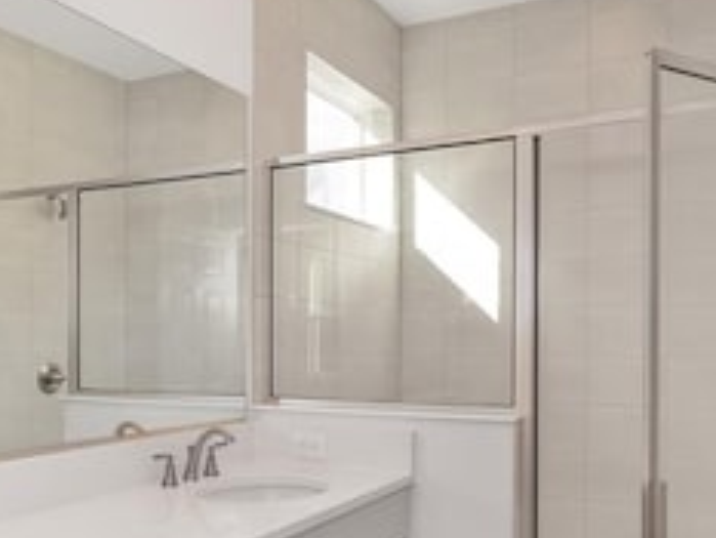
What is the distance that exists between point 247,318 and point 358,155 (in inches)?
24.7

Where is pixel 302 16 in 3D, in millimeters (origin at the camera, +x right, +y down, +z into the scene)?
(-216, -887, 3081)

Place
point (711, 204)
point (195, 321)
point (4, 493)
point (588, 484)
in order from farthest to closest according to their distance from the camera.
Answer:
1. point (588, 484)
2. point (195, 321)
3. point (711, 204)
4. point (4, 493)

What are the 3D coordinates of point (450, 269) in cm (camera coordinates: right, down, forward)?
(28, 1, 270)

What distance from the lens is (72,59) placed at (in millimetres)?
2028

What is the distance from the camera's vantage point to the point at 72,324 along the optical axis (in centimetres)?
201

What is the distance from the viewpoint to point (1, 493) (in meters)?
1.66

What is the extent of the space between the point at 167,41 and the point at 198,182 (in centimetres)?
40

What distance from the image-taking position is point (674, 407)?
179 centimetres

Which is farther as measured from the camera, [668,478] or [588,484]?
[588,484]

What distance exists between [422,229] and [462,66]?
4.25ft

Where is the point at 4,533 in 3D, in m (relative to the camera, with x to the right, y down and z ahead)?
(-0.70, 0.52, 1.52)

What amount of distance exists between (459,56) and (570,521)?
2017mm

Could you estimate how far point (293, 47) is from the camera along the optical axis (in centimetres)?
299

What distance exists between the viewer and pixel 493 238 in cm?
255

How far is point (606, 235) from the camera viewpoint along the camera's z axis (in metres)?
3.22

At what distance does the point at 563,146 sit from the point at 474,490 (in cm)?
150

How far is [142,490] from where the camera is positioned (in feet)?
6.69

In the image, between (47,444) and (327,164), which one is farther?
(327,164)

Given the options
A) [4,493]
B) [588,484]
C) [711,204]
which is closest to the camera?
[4,493]

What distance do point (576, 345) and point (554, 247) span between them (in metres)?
0.40

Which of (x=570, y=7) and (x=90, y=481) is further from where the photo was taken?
(x=570, y=7)

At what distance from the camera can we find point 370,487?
2.08 m
